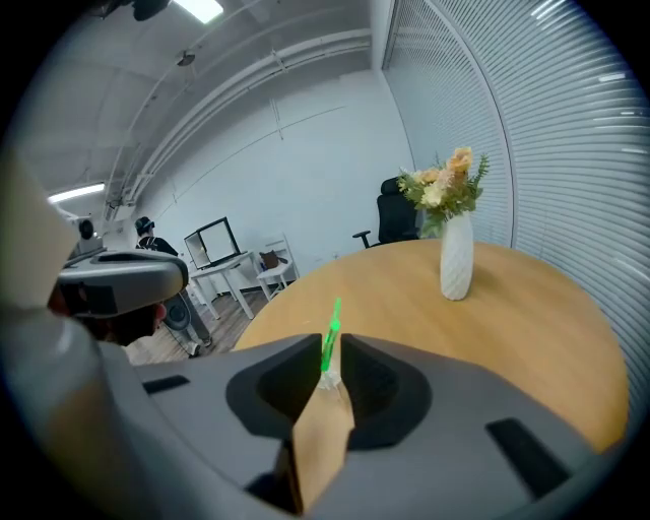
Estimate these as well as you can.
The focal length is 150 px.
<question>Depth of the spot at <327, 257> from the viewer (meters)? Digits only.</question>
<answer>2.27</answer>
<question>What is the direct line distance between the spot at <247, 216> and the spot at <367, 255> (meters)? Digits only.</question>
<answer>2.17</answer>
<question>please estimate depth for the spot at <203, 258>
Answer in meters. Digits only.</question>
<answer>1.80</answer>
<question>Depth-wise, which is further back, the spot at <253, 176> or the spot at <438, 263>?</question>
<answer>spot at <253, 176></answer>
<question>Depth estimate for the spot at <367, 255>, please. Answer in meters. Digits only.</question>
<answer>0.71</answer>
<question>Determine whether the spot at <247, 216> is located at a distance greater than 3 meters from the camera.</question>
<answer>Nope</answer>
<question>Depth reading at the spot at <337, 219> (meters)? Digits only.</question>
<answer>2.03</answer>
